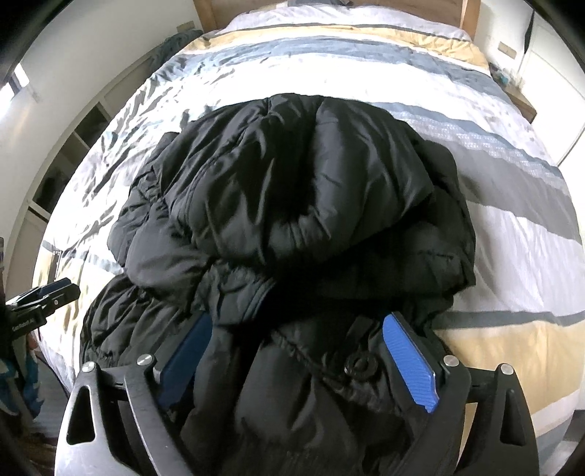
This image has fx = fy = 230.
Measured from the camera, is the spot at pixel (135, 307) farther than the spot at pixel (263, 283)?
Yes.
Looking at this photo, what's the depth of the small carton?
I don't see any small carton in this image.
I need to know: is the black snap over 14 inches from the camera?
No.
